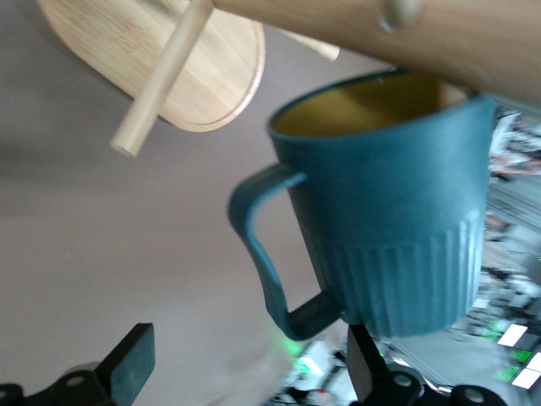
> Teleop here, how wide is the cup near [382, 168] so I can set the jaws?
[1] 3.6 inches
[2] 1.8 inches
1
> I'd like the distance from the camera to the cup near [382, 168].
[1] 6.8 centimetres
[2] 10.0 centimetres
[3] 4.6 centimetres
2
